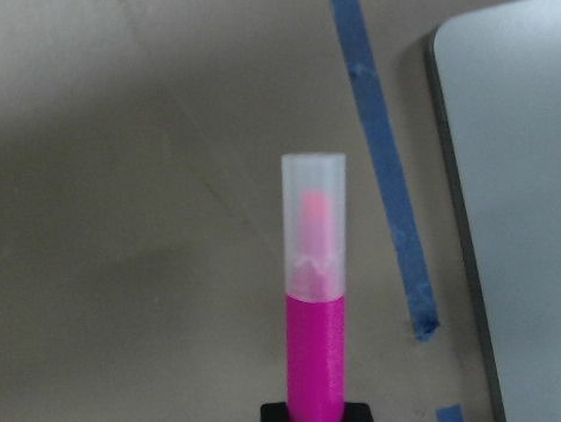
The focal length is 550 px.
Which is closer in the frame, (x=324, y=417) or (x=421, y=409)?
(x=324, y=417)

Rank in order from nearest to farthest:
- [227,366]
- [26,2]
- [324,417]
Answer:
[324,417], [26,2], [227,366]

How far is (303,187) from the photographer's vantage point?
143 millimetres

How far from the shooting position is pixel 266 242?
196 millimetres

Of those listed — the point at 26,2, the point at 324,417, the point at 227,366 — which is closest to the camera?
the point at 324,417

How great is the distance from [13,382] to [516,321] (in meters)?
0.18

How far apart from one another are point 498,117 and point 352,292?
0.08m

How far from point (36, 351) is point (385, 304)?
0.13 meters

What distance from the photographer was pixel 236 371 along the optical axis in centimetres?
20.0

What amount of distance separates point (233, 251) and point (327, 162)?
0.213 feet

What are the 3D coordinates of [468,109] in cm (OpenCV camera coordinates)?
(6.4, -3.5, 19.2)

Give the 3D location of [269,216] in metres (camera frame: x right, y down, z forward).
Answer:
(-0.004, 0.002, 0.196)

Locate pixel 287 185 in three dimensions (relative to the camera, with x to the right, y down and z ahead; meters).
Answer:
(0.002, -0.007, 0.146)

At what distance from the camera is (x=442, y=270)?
205mm

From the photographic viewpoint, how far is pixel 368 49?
19.4 cm

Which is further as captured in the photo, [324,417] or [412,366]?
[412,366]

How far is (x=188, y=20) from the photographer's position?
0.610 feet

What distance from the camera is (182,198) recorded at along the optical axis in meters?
0.19

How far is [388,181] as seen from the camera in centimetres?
19.9

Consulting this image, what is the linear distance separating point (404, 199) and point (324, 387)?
86 millimetres

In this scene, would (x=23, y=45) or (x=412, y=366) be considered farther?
(x=412, y=366)

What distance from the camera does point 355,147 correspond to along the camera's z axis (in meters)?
0.20
